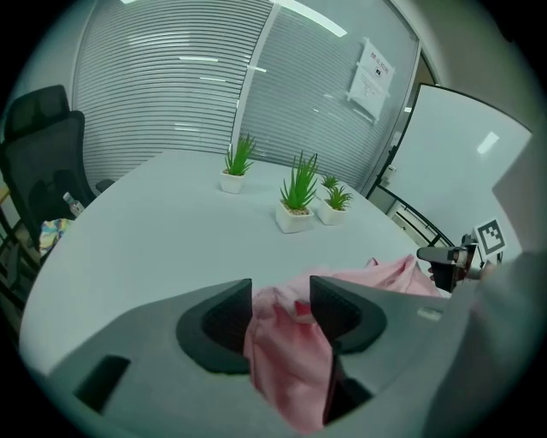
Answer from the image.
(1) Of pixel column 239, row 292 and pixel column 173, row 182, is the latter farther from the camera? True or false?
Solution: True
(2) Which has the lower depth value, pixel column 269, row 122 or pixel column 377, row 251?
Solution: Pixel column 377, row 251
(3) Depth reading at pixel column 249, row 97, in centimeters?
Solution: Roughly 46.5 cm
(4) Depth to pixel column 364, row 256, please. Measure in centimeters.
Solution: Roughly 22.7 cm
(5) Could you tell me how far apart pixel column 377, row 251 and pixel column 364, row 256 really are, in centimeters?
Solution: Roughly 6.3 cm
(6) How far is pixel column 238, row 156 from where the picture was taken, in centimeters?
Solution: Roughly 25.0 cm
